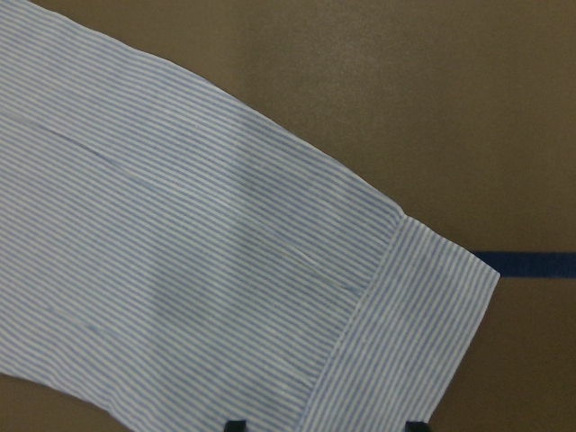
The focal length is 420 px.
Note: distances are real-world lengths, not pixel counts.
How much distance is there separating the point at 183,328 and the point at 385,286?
0.08 metres

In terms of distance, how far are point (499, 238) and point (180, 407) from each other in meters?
0.14

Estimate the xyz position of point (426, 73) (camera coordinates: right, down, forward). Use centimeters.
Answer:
(5.8, -6.0, 17.5)

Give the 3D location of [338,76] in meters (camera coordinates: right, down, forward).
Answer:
(0.021, -0.060, 0.179)

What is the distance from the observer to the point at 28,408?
6.82 inches

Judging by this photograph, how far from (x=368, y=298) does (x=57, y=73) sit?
6.80 inches

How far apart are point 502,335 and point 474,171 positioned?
6.4cm

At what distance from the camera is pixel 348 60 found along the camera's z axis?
17.9 cm

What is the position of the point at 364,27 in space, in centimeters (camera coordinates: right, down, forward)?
(3.3, -8.1, 18.0)

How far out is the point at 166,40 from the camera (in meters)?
0.19

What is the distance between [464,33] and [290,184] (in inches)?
3.84

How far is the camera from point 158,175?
18.0 centimetres

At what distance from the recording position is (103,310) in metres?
0.17

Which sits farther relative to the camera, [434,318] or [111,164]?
[111,164]

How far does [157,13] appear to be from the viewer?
19.1 centimetres

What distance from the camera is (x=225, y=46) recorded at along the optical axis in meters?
0.18

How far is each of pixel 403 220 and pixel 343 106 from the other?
2.15 inches

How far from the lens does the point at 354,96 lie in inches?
6.97

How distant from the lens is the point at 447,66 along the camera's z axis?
0.17m
